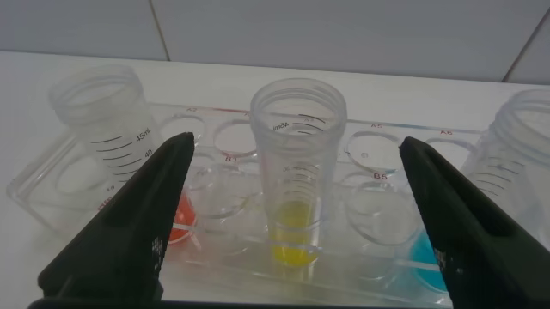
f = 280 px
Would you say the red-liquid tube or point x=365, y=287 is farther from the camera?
Point x=365, y=287 is more distant.
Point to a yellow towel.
I don't see the yellow towel anywhere in the frame.
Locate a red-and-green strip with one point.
The camera can't see the red-and-green strip from here.
